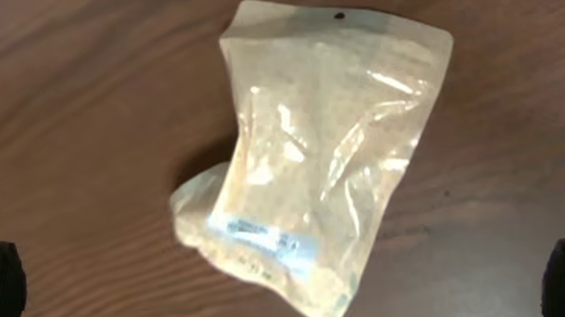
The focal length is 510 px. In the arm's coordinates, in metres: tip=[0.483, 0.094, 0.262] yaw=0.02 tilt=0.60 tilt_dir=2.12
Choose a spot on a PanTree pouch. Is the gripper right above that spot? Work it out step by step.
PanTree pouch: pixel (338, 70)
Spot straight below the gripper: (380, 168)
Offset right in the image ≈ -0.025 m
Offset up in the image ≈ 0.062 m
Image right, in the arm's axes = (cos(yaw), sin(yaw)) = (cos(0.02), sin(0.02)) = (1.000, 0.020)
Image up, in the arm's axes = (-sin(yaw), cos(yaw)) = (-0.020, 1.000)
Move = offset right × image right + offset up × image up = -0.025 × (1.000, 0.020) + 0.062 × (-0.020, 1.000) = (-0.026, 0.061) m
New position = tip + move = (0.483, 0.094) + (-0.026, 0.061) = (0.457, 0.155) m
Distance to move = √((-0.026)² + 0.061²) = 0.066 m
Lined up (within 0.02 m)? 0.066 ≥ 0.02, so no
